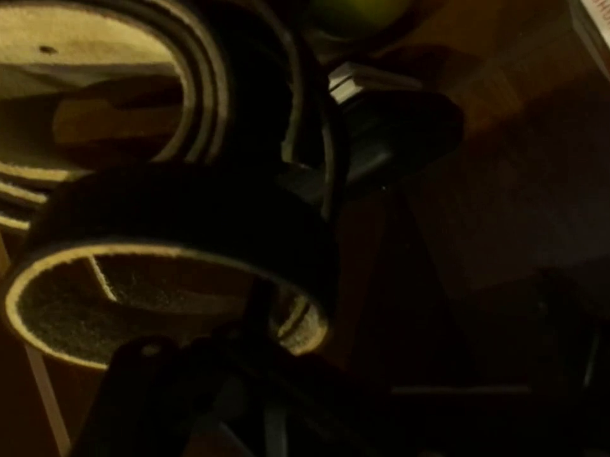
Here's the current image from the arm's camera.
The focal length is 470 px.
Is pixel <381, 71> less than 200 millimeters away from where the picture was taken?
No

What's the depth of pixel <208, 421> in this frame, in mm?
116

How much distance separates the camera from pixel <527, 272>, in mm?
417

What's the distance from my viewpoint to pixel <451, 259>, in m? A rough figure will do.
0.46

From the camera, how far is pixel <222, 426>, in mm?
115

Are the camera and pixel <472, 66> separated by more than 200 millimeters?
Yes

